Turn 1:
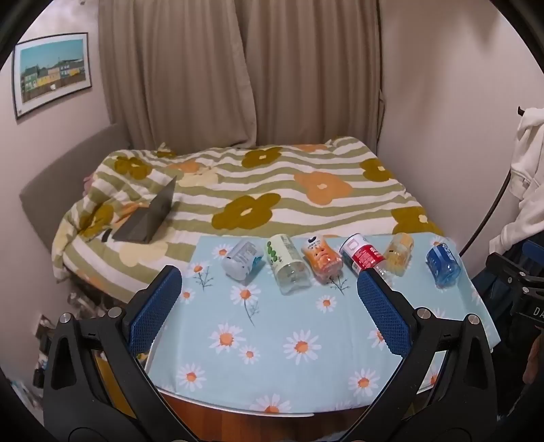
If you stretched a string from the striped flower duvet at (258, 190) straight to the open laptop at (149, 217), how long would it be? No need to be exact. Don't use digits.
Fifty-three centimetres.

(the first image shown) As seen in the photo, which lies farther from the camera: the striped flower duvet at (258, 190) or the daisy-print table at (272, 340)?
The striped flower duvet.

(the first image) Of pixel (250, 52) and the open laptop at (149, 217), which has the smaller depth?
The open laptop at (149, 217).

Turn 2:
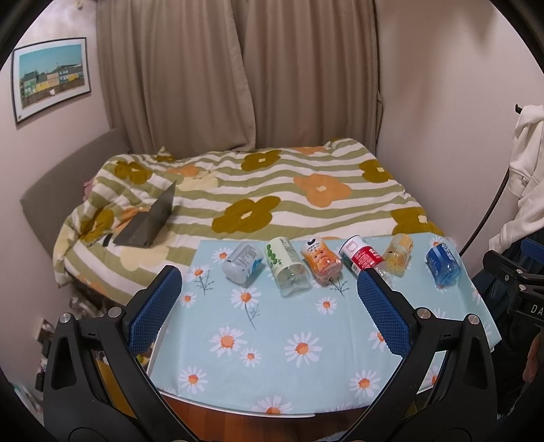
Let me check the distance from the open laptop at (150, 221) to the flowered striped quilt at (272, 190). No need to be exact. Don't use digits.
Fifty-seven centimetres.

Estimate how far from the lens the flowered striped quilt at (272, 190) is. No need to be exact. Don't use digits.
One hundred centimetres.

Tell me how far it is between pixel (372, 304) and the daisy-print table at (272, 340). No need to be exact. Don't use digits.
Thirty centimetres.

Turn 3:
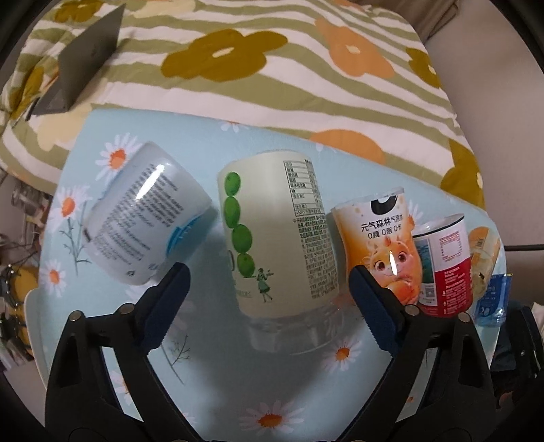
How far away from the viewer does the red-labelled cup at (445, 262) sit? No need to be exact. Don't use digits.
Thirteen centimetres.

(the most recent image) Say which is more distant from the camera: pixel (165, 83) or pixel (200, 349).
Pixel (165, 83).

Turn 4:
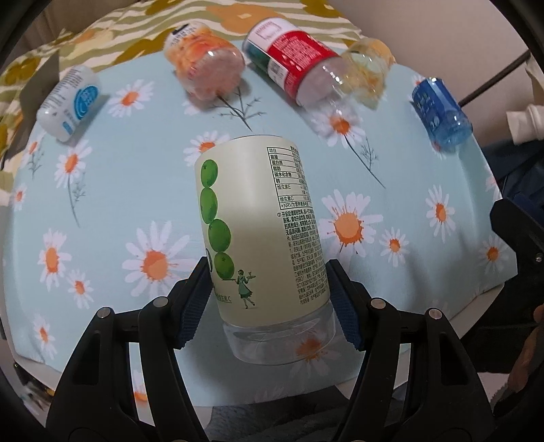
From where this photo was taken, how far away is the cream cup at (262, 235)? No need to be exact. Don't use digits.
Eight centimetres.

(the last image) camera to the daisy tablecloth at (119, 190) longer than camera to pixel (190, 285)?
Yep.

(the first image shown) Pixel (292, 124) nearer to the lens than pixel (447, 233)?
Nope.

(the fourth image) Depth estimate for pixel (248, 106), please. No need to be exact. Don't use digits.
Eighteen centimetres.

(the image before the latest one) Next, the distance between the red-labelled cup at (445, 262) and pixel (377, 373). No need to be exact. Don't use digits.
Fourteen centimetres.

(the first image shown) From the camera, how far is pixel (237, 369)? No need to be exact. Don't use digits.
Twenty-seven centimetres.

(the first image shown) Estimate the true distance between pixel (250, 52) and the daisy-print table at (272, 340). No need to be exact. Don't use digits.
One hundred fifty-four centimetres.

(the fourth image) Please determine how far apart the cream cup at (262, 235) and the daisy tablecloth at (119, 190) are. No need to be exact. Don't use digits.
Fourteen centimetres.

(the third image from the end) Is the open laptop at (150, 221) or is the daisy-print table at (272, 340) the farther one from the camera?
The open laptop.

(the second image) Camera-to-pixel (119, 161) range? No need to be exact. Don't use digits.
One hundred seven centimetres.

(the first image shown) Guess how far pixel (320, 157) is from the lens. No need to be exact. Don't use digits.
One hundred thirty-one centimetres.

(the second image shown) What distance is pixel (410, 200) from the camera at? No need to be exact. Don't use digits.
Eighty-four centimetres.

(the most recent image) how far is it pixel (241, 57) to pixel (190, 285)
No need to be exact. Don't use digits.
Eighteen centimetres.

